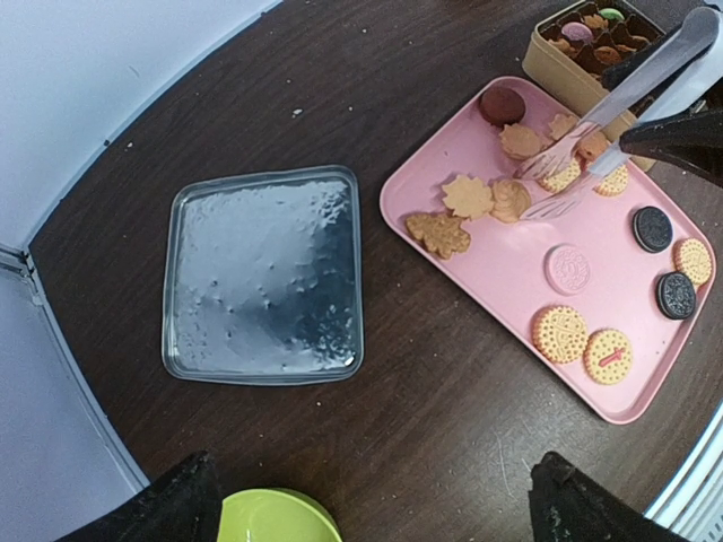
How far off is the spot at <568, 243> from the tan cookies near <469, 198>? Tell me briefly. Answer: Taking depth into account, the tan cookies near <469, 198> and the spot at <568, 243> are 9.9cm apart.
Is the table near <383, 508> more remote from the camera than the spot at <87, 158>? (Y/N) Answer: N
Depth of the tan cookies near <469, 198> from the viewer? Tell me briefly. Answer: Relative to the camera, the tan cookies near <469, 198> sits at a depth of 31.1cm.
